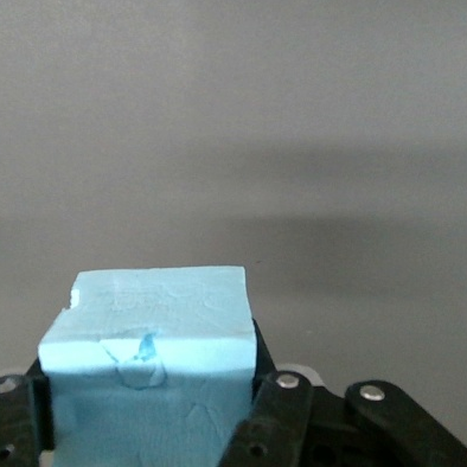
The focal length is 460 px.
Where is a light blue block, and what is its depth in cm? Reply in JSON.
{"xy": [147, 359], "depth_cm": 11.9}
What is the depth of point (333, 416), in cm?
10.8
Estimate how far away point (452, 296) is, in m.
0.408
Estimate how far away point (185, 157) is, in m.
0.384
